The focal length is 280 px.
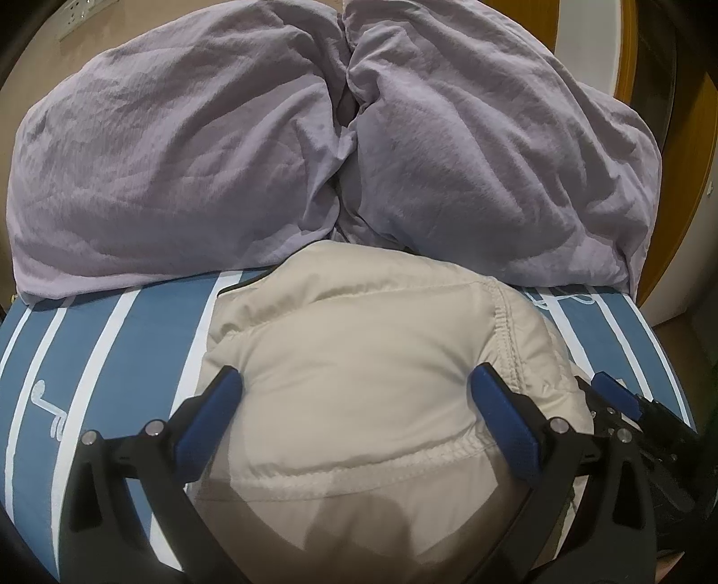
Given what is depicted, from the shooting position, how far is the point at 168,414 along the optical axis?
0.165 metres

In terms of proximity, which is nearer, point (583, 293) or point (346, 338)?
point (346, 338)

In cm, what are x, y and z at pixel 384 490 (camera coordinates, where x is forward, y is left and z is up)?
(8.1, -0.9, -7.1)

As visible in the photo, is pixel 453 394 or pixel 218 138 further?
pixel 218 138

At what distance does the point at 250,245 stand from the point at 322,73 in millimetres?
210

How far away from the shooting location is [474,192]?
23.0 centimetres

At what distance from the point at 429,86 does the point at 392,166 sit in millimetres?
97

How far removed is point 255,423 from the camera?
3.82 inches

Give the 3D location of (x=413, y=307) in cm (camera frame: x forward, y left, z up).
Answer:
(12.0, -2.4, -0.6)

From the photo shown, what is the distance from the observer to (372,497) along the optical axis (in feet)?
0.260

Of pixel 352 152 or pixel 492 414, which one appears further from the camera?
pixel 352 152

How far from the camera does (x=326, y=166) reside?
0.801 ft

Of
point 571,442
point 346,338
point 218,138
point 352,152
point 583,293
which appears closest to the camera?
point 571,442

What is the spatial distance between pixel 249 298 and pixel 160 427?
0.258 feet

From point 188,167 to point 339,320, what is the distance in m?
0.215

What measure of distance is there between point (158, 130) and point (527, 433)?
327 millimetres

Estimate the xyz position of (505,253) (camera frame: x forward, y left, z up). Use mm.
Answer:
(273, -164, 44)

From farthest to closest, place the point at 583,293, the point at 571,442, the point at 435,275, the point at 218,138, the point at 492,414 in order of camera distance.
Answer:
the point at 583,293, the point at 218,138, the point at 435,275, the point at 492,414, the point at 571,442

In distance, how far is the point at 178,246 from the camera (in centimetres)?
24.4

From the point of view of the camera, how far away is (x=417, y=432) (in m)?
0.094

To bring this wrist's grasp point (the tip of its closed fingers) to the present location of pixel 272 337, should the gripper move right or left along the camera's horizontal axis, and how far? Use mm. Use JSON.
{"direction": "left", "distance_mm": 38}

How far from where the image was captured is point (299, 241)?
28.7cm

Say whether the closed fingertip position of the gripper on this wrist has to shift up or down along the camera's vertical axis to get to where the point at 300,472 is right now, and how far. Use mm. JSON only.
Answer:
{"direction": "down", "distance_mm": 32}

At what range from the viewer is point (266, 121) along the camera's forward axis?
21.5 centimetres

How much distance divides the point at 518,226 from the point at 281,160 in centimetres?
24.8

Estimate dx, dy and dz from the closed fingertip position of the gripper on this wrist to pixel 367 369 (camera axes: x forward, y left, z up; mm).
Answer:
(-26, -4, 5)

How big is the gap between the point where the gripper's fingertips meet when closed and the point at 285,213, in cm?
19.7
